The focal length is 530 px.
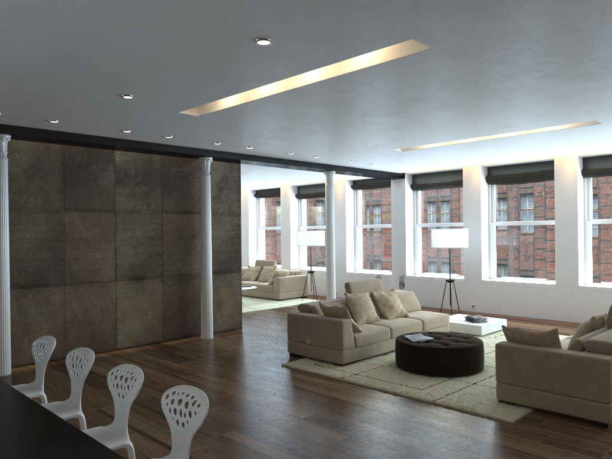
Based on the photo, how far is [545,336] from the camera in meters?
4.89

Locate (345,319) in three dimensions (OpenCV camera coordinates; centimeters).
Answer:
(50, 112, 662)

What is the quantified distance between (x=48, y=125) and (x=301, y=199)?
9.13 meters

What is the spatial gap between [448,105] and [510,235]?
5941 millimetres

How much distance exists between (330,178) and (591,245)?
195 inches

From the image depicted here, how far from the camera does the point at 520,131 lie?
24.1 ft

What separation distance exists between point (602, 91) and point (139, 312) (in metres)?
6.56

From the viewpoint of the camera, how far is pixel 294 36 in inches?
141

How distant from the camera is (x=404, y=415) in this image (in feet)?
15.9

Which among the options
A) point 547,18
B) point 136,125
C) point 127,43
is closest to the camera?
point 547,18

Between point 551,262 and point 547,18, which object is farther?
point 551,262

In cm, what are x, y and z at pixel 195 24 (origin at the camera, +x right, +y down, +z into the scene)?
(-70, -129, 335)

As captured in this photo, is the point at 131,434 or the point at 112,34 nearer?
the point at 112,34

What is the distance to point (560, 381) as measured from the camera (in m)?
4.70

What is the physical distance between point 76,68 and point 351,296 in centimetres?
472

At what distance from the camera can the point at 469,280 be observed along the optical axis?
11.0 meters

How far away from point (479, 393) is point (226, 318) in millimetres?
4808

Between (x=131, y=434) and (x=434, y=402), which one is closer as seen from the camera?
(x=131, y=434)

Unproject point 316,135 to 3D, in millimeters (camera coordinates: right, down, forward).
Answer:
(142, -1278, 7195)

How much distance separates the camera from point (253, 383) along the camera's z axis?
589 cm

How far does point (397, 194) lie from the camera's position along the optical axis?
1224cm

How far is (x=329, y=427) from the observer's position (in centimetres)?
455

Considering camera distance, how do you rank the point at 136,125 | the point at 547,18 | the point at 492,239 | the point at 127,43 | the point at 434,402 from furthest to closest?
the point at 492,239, the point at 136,125, the point at 434,402, the point at 127,43, the point at 547,18
